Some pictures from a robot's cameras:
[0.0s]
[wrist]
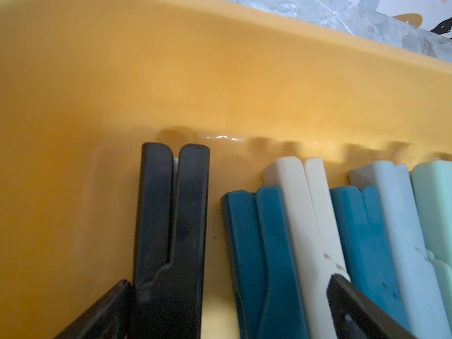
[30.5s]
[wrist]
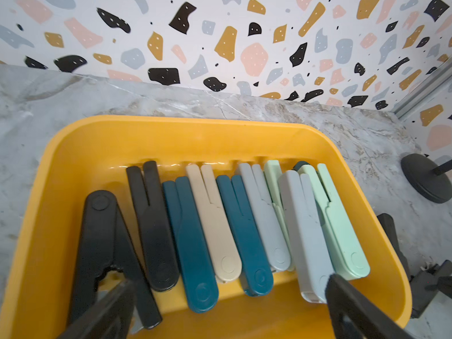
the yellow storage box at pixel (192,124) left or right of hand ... left
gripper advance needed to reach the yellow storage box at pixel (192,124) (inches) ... 6.7
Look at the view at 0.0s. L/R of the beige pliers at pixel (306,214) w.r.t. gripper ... right
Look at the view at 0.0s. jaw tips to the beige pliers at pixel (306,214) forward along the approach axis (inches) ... 0.9
